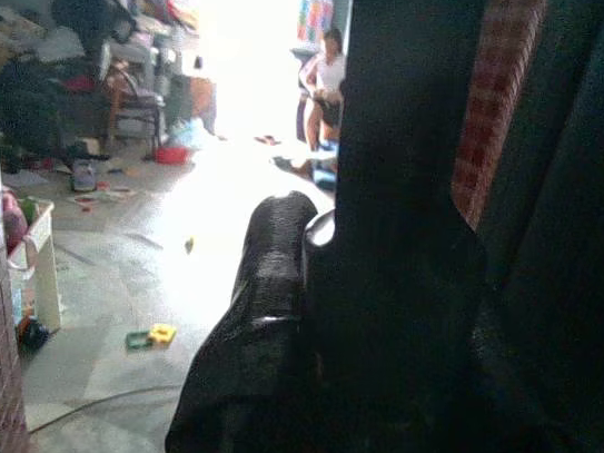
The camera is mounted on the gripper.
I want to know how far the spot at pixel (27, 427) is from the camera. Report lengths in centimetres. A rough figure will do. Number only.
103
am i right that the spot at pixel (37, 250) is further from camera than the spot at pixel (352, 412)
yes
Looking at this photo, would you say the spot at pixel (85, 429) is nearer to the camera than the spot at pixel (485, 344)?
no
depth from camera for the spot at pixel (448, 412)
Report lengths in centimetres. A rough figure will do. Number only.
6
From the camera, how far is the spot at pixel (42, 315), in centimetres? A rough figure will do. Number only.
128
